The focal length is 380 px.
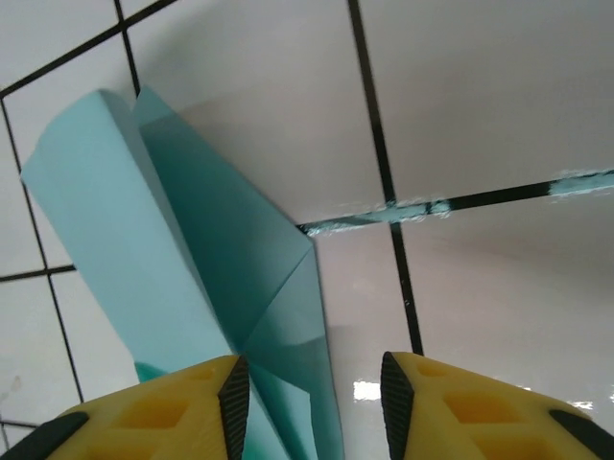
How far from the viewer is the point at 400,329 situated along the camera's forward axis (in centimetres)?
13.3

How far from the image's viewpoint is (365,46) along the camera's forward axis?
4.83 inches

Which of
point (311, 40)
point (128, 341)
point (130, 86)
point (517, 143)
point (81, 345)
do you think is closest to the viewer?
point (517, 143)

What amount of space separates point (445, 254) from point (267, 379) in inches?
3.10

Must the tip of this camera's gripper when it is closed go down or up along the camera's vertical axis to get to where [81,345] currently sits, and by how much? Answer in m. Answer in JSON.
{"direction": "down", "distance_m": 0.029}

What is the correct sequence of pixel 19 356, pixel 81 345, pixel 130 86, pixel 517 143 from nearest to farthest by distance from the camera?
pixel 517 143 → pixel 130 86 → pixel 81 345 → pixel 19 356

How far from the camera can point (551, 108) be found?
0.105 meters

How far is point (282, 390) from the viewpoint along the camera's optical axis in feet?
0.449

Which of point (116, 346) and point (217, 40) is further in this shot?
point (116, 346)

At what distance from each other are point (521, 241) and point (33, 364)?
0.280m

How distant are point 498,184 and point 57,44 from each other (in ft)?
0.674

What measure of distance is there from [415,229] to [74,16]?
0.181m

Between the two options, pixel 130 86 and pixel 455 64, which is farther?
pixel 130 86

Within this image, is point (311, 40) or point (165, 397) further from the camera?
point (311, 40)

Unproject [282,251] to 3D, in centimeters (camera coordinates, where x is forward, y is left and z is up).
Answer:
(14.7, 0.9, -0.7)

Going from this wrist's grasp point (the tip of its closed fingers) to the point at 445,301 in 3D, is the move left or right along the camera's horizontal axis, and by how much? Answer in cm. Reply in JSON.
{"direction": "right", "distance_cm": 4.4}

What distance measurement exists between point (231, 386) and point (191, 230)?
0.324 ft

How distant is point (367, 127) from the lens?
0.415 ft

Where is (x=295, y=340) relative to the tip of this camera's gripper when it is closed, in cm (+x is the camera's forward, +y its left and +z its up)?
(5.7, 0.7, -0.8)

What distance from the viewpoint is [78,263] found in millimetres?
177

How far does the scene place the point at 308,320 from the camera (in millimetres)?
147

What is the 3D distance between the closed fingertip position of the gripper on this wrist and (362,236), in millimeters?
56

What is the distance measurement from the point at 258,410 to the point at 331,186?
88 millimetres

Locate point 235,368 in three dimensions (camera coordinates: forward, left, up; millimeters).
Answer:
(82, 15, -29)

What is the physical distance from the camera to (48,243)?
0.689 ft

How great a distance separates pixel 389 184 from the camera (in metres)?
0.127

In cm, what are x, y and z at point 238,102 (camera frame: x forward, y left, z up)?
(14.5, 2.6, 5.1)
